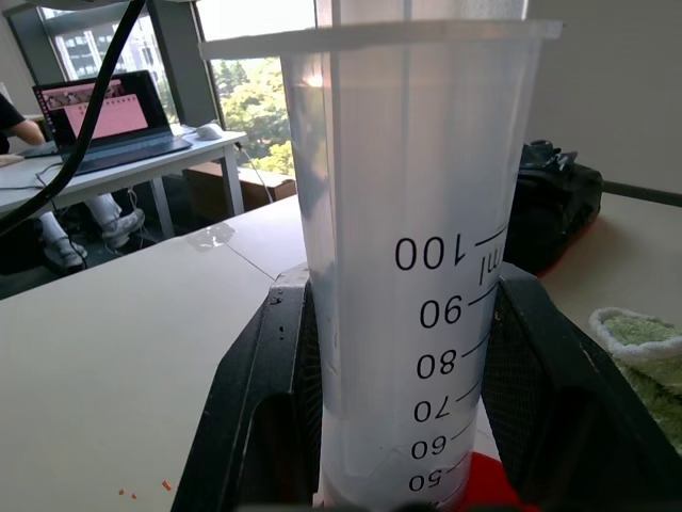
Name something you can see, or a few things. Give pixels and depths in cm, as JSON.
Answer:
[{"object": "marked barrel", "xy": [409, 268], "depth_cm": 6.3}]

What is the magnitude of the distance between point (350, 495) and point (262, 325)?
0.138ft

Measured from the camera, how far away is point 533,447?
64 millimetres

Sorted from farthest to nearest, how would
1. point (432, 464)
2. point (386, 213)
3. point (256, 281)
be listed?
point (256, 281)
point (432, 464)
point (386, 213)

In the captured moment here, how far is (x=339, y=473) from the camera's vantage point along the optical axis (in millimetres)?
86

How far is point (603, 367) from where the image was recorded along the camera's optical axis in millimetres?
61

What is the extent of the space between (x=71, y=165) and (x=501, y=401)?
216mm

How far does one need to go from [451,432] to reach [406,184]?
0.165 ft

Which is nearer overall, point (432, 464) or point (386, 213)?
point (386, 213)

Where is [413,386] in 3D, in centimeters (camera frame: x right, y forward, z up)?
(1.3, 7.3, -2.3)

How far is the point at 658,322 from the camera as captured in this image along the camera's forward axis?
0.886ft

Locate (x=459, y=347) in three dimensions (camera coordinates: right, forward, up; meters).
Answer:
(0.021, 0.071, -0.016)

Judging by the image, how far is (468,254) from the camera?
64 mm

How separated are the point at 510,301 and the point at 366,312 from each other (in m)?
0.025

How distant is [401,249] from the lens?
2.43 inches

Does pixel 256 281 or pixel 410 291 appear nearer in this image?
pixel 410 291

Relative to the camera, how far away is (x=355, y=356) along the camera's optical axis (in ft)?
0.239

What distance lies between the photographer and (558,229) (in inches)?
15.78
